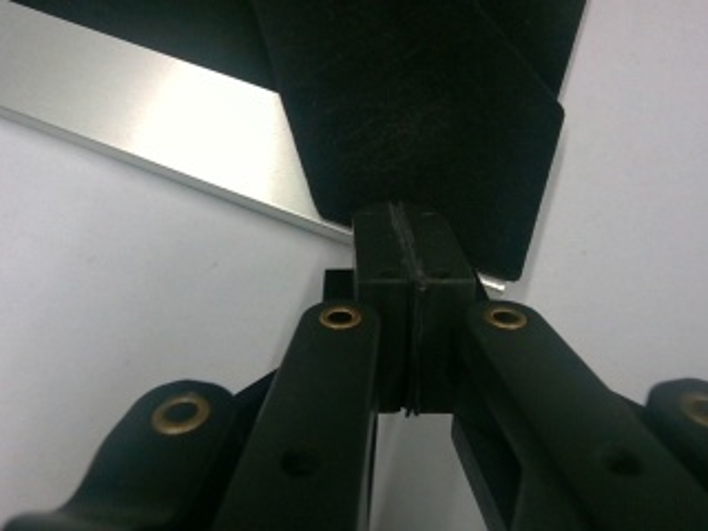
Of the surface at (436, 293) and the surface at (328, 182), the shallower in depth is the surface at (436, 293).
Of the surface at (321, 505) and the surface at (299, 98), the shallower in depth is the surface at (321, 505).
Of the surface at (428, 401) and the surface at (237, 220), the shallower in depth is the surface at (428, 401).
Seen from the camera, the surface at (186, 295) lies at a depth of 110 mm.
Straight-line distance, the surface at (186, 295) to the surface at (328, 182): 41 mm.
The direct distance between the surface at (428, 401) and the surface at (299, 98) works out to 77 mm.
